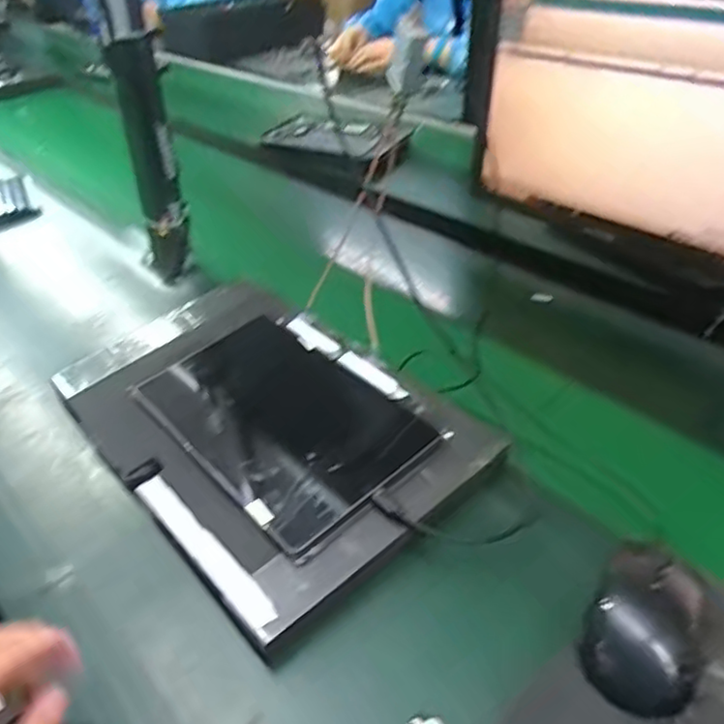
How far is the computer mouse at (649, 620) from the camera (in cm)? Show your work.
Edges: (641, 544), (641, 717)
True span ~ 10.8 cm
Apparent span = 717 - 544 = 173 px
Focal length ~ 650 px
Distance from the camera = focal length * true span / apparent span = 650 * 10.8 / 173 = 40.6 cm
